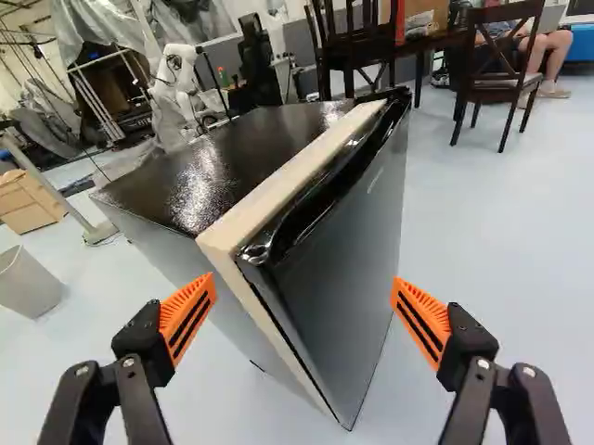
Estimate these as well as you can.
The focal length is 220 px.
nearer the camera, the spot at [323, 258] or the spot at [94, 72]: spot at [323, 258]
the spot at [324, 337] or the spot at [93, 110] farther away: spot at [93, 110]
the spot at [526, 377] depth (from camera) (m): 0.09
3D dist the spot at [526, 377] to the spot at [94, 72] (m): 5.87
depth at the spot at [236, 54] (m): 2.85
the spot at [83, 95] depth estimate (m): 3.84
